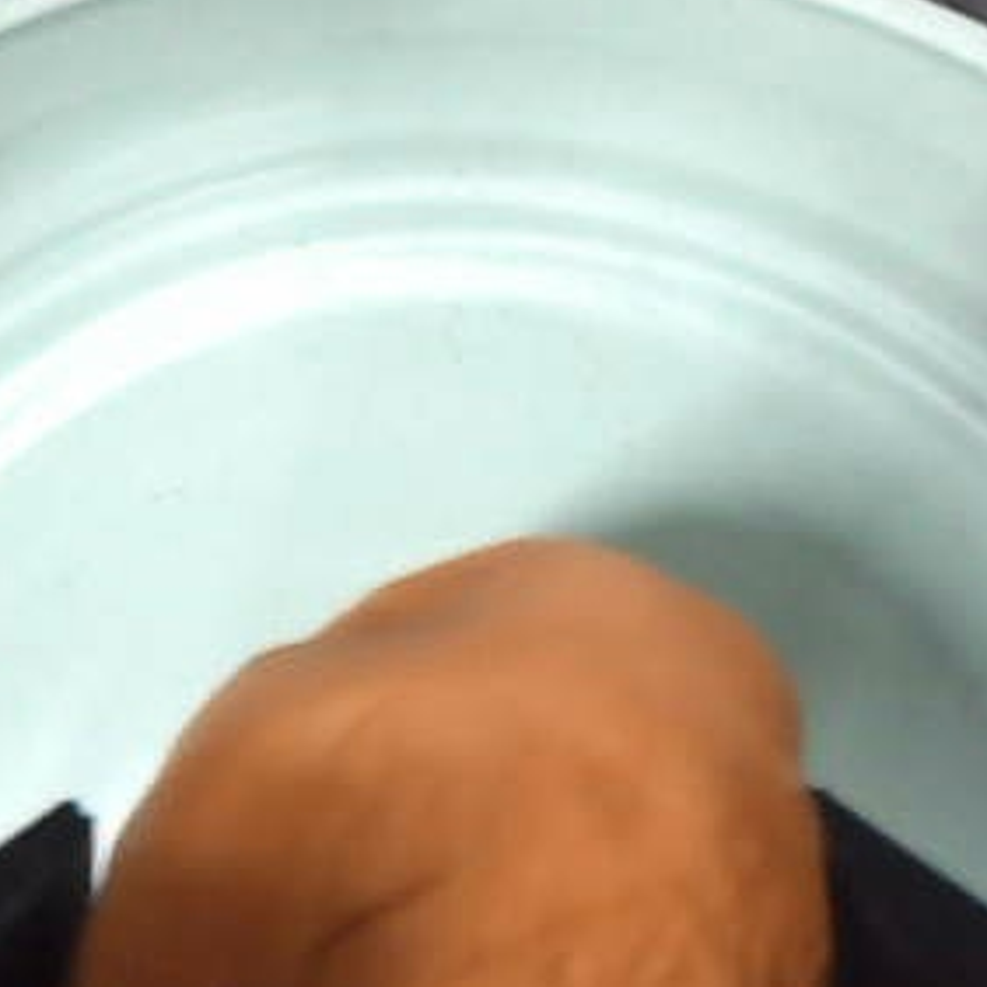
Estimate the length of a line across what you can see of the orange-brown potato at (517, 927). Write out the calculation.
Actual size ≈ 4.6 cm
Endpoints: (89, 927), (827, 927)
Size in the image = 827 - 89 = 738 px
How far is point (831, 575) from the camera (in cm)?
14.4
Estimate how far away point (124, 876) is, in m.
0.097
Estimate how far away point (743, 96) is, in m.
0.136
